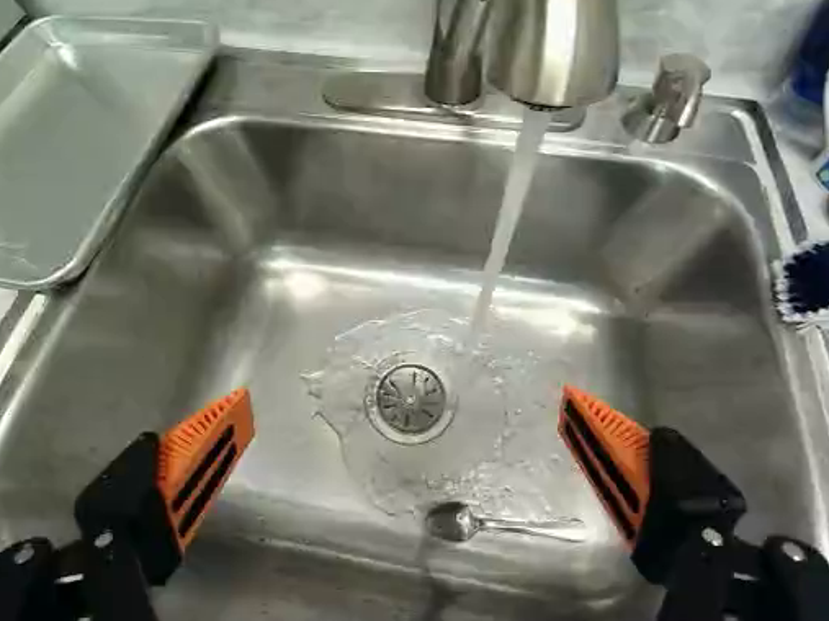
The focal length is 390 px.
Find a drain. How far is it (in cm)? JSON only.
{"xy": [411, 389], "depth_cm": 47.9}
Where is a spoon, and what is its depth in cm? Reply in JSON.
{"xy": [450, 520], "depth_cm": 41.6}
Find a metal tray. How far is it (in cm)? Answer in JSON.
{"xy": [15, 185], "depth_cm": 35.2}
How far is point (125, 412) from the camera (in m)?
0.35
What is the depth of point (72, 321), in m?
0.30
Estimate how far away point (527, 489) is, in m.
0.42
